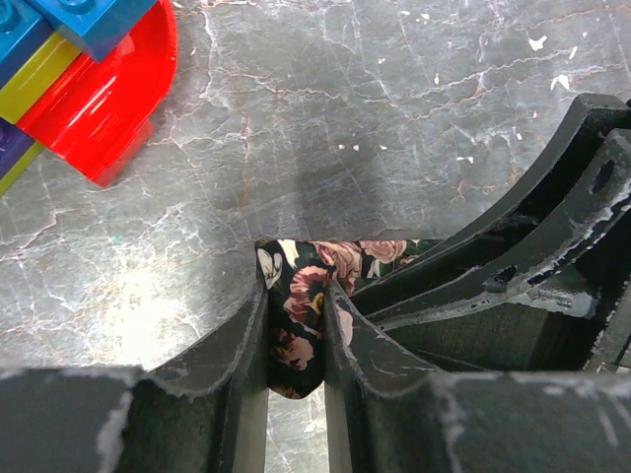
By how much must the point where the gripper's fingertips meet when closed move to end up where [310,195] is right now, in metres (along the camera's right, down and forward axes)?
(0.004, -0.038, 0.049)

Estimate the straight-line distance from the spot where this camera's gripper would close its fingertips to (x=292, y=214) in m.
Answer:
0.06

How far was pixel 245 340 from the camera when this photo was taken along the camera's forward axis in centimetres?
9.1

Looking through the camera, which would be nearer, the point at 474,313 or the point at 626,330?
the point at 626,330

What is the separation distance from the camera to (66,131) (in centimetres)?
15.4

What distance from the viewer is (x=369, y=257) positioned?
0.18 meters

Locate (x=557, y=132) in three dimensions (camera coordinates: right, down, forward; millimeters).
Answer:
(75, -32, 133)

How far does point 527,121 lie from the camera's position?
8.88 inches

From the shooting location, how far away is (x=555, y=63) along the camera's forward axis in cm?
23.1

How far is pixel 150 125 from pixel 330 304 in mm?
107

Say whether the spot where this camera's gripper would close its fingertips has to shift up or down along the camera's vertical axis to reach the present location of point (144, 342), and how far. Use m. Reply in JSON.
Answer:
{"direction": "down", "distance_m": 0.026}

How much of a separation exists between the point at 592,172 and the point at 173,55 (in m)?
0.14

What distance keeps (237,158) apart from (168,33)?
0.06 metres

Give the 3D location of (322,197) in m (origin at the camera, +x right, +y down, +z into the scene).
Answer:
(0.003, -0.018, 0.199)

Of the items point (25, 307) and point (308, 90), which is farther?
point (308, 90)

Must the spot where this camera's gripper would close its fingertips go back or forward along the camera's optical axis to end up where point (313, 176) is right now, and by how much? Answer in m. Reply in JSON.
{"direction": "forward", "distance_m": 0.049}

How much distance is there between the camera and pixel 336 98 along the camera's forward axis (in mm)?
202

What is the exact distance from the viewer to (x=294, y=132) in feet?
0.65

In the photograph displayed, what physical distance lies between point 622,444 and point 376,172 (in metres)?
0.18

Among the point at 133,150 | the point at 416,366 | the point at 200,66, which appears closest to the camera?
the point at 416,366

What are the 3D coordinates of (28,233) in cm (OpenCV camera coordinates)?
(-11.8, -0.1, 17.0)

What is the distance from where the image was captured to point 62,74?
148mm

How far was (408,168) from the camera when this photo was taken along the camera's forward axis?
0.687ft

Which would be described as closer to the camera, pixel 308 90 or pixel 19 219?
pixel 19 219

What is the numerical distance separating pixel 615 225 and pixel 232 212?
0.14 m

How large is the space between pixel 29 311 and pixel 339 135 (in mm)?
154

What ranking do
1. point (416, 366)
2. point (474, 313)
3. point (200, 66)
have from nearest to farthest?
point (416, 366) → point (474, 313) → point (200, 66)
